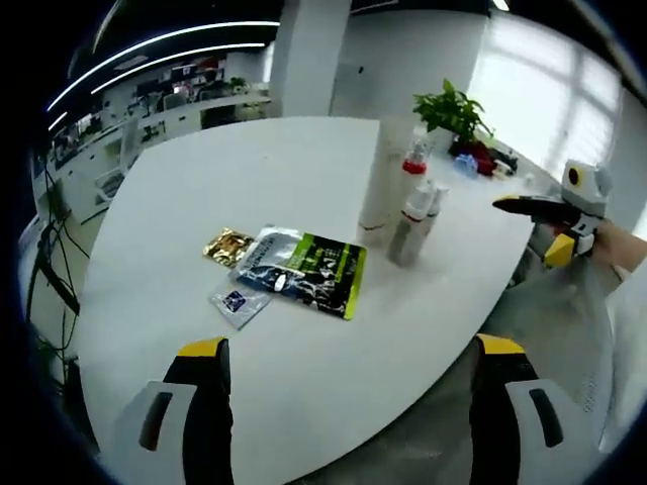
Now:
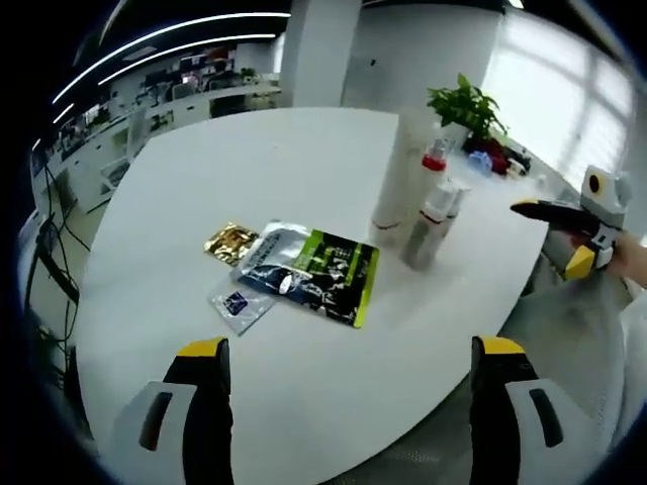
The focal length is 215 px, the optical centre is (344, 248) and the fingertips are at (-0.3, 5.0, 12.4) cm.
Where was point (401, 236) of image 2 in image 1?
[386, 236]
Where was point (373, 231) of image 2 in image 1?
[360, 233]
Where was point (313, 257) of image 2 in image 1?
[305, 258]
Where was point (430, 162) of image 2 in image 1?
[410, 166]
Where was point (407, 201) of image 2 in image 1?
[390, 203]
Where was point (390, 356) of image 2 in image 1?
[379, 345]
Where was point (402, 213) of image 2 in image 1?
[386, 215]
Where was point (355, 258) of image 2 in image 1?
[343, 257]
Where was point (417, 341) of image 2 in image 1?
[404, 331]
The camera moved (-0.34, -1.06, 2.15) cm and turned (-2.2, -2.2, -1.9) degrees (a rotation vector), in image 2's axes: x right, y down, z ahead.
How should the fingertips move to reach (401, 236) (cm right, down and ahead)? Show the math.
Match in image 1: (386, 236)
Lens distortion: small
Corrected for the turn = (386, 236) rotated by (2.2, 2.2, 1.9) degrees = (395, 229)
Parallax in y = 229 - 236 = -7 px, too small to triangulate
Estimated depth ≈ 31.0 cm
Right of the camera ≈ 8.5 cm
Down from the camera ≈ -1.8 cm
Offset = (right, down, depth) - fingertips = (8.5, -1.8, 31.0) - (-0.3, 5.0, 12.4) = (8.8, -6.8, 18.6) cm
Between the fingers? no
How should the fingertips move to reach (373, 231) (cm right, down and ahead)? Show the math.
Match in image 1: (360, 233)
Lens distortion: small
Corrected for the turn = (360, 233) rotated by (2.2, 2.2, 1.9) degrees = (369, 225)
Parallax in y = 225 - 231 = -6 px, too small to triangulate
Estimated depth ≈ 28.8 cm
Right of the camera = (x - centre x) * depth / focal length = (373 - 344) * 28.8 / 215 = 3.9 cm
Down from the camera = (y - centre y) * depth / focal length = (231 - 248) * 28.8 / 215 = -2.3 cm
Offset = (right, down, depth) - fingertips = (3.9, -2.3, 28.8) - (-0.3, 5.0, 12.4) = (4.2, -7.3, 16.4) cm
Between the fingers? no
